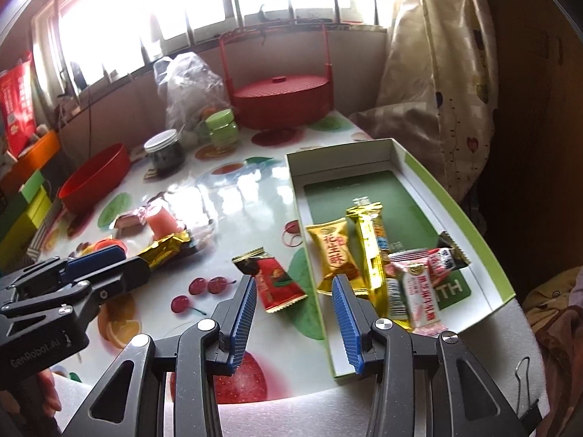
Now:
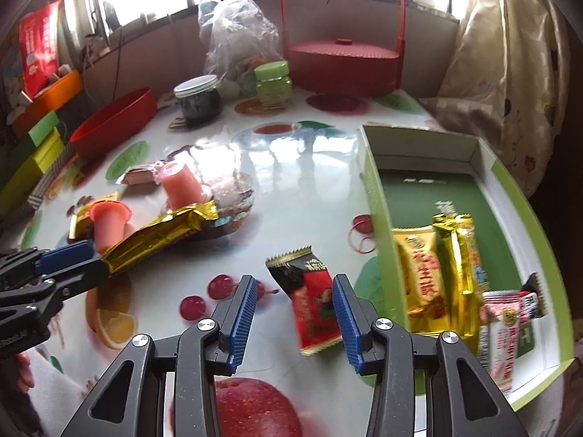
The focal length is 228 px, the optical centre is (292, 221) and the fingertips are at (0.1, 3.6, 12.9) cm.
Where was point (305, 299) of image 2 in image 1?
[262, 277]
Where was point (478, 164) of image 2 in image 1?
[396, 160]
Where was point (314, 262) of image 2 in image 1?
[265, 255]
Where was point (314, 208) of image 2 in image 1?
[259, 222]
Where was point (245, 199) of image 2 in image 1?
[208, 226]
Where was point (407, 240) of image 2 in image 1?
[321, 230]
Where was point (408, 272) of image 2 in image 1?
[321, 251]
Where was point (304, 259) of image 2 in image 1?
[259, 255]
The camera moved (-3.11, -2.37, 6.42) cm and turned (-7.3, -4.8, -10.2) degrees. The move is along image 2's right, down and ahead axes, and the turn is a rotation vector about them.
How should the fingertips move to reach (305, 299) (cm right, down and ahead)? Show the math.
Same point in image 1: (262, 277)
Lens distortion: small
Without the rotation = (262, 277) rotated by (7.3, 4.8, 10.2) degrees = (275, 242)
Disparity in y = 242 − 299 = -57 px
Pixels from centre = 242 − 221 = 21 px
Depth = (focal length × move down − pixels from centre × move ahead) / disparity = (228 × (-2.37) − 21 × 6.42) / (-57) = (-540.36 − 134.82) / (-57) = -675.18 / (-57) = 11.8 cm
Right of the camera ≈ 0.7 cm
Down from the camera ≈ 4.2 cm
From the fingertips = (right, down, depth) − fingertips = (0.7, 4.2, 11.8) − (0.1, 3.6, 12.9) = (0.6, 0.6, -1.1) cm
Between the fingers? yes
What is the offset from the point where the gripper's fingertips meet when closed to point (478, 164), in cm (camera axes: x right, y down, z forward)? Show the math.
Same point in image 1: (396, 160)
Lens distortion: too large to triangulate
Depth by eye ≈ 18.2 cm
Right of the camera ≈ 20.5 cm
Down from the camera ≈ -6.3 cm
From the fingertips = (right, down, depth) − fingertips = (20.5, -6.3, 18.2) − (0.1, 3.6, 12.9) = (20.4, -9.9, 5.3) cm
Between the fingers? no
